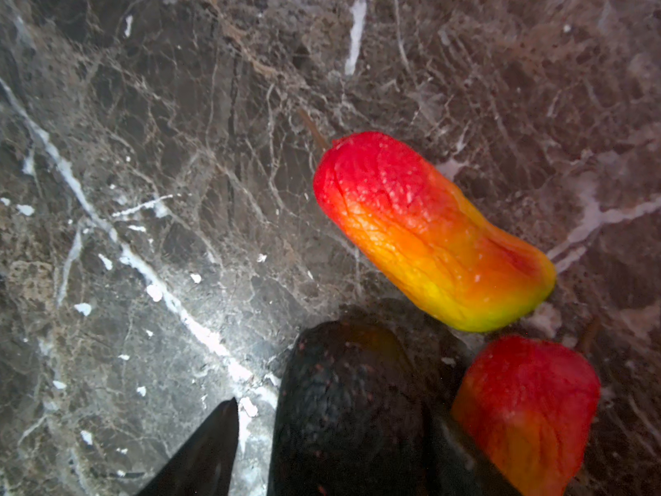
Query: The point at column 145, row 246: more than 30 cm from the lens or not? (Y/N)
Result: N
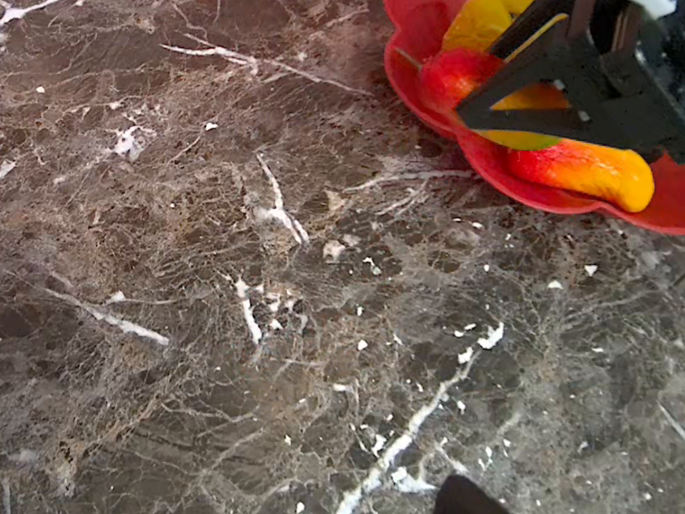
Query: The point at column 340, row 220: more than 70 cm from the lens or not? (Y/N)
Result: N
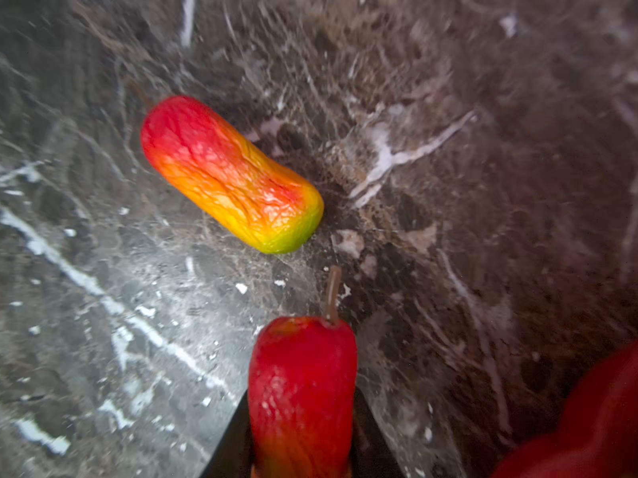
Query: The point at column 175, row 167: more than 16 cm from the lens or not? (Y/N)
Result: N
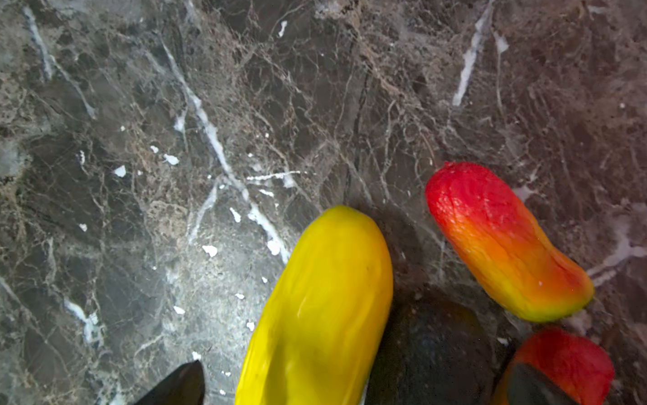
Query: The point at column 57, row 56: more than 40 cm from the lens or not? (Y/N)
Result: N
